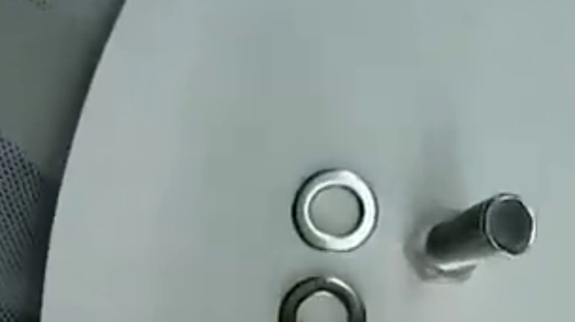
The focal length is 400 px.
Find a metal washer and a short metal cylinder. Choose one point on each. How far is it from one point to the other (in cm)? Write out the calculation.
Metal washer: at (340, 177), depth ~ 17.3 cm
Short metal cylinder: at (491, 228), depth ~ 10.2 cm
Offset across the image ~ 4.0 cm
Depth offset = 17.3 - 10.2 = 7.1 cm
Total distance = sqrt(offset across the image**2 + depth offset**2) = sqrt(4.0**2 + 7.1**2) = 8.1 cm
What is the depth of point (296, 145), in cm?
17.9
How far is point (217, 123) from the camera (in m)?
0.18
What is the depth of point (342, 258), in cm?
16.5
